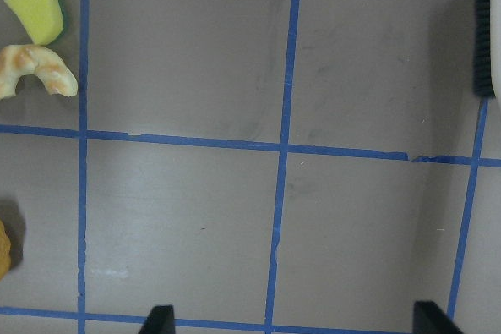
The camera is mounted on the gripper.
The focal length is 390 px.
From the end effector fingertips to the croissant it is 441 millimetres.
